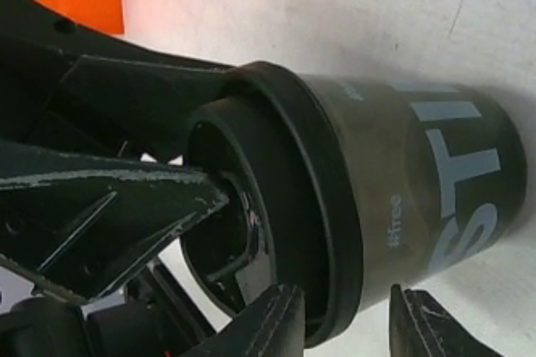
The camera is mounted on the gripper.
**Question:** Would moving the gripper 2 centimetres in its pointing direction leave it still before the lidless cup seen at (372, 184)?
[A] Yes
[B] No
**Answer:** A

**Question:** From the jaws, how far left or right is the lidless cup seen at (372, 184)?
**Answer:** right 0.9 centimetres

